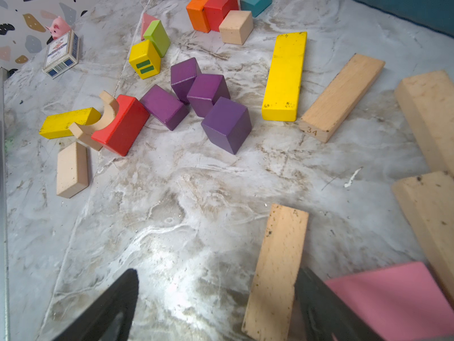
Operator: Printed on a clear overhead transparency and flipped over, which side of the tan bar located at (276, 271) would the pink block located at (391, 297) show up on, left or right?
A. left B. right
Robot: A
Operator: Suppose the pink block located at (391, 297) is centered in the frame; which way should the camera turn to center the tan bar located at (276, 271) instead, left or right?
A. left B. right
Robot: A
Operator: If you stood in front of the camera, facing it, which way, right or left, would you turn your head to look straight at the small card box located at (63, 54)?
A. left B. right
Robot: B
Operator: If the small card box located at (63, 54) swapped spots with whatever lies at the centre of the frame, would the small card box located at (63, 54) head right or left?
A. right B. left
Robot: A
